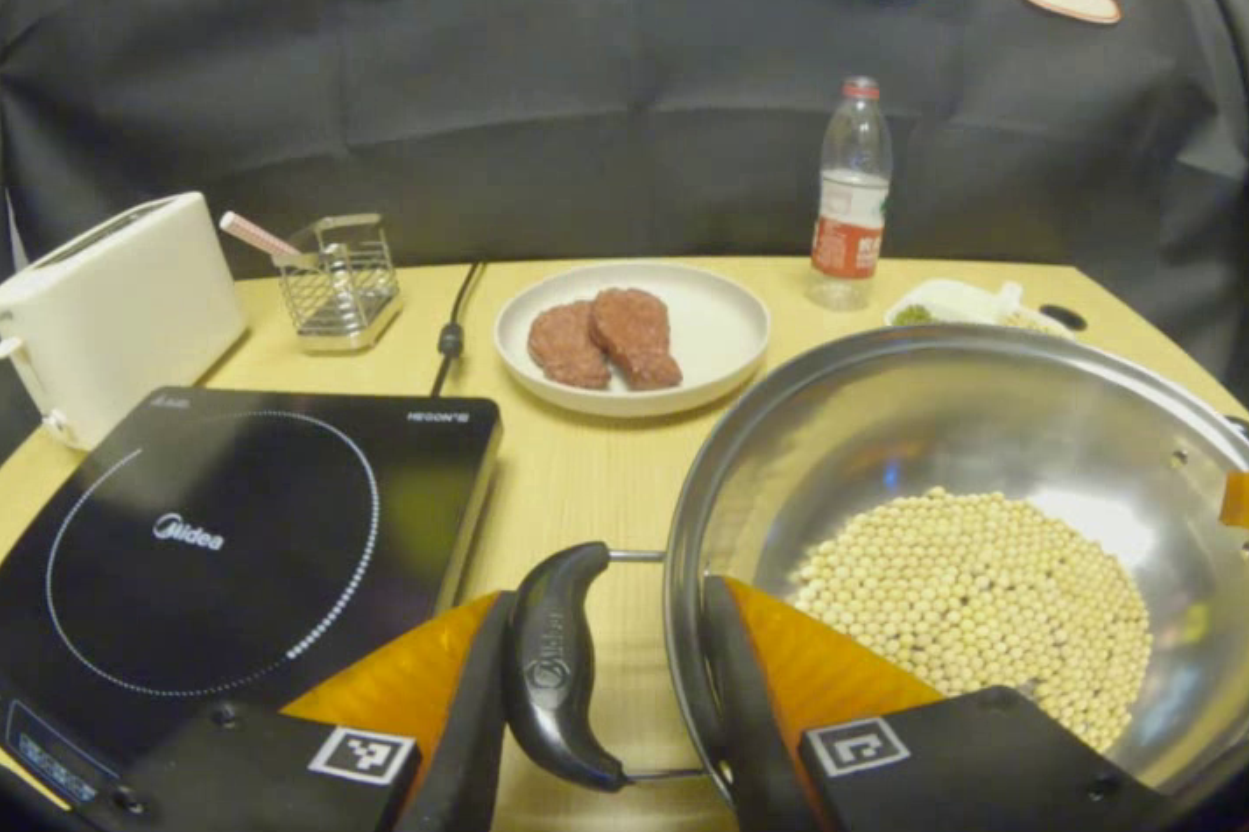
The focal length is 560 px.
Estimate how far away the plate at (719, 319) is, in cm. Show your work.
Physical size: about 21.0 cm
Opposite edges: (494, 339), (768, 339)
Apparent size = 768 - 494 = 274 px
Distance = focal length * physical size / apparent size = 560 * 21.0 / 274 = 42.9 cm
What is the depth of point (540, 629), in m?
0.111
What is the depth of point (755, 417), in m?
0.189
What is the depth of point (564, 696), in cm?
9.4
